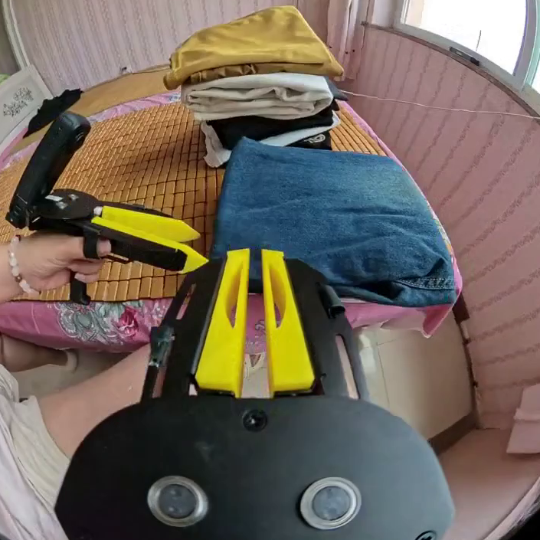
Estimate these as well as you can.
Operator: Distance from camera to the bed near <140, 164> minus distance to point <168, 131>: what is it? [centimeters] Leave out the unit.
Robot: -7.8
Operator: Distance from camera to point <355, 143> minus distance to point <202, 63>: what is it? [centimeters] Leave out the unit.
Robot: 31.2
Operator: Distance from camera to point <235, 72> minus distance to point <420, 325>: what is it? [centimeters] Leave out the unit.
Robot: -32.0
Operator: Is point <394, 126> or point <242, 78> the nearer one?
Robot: point <242, 78>
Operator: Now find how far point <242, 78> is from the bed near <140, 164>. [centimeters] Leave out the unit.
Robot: 39.5
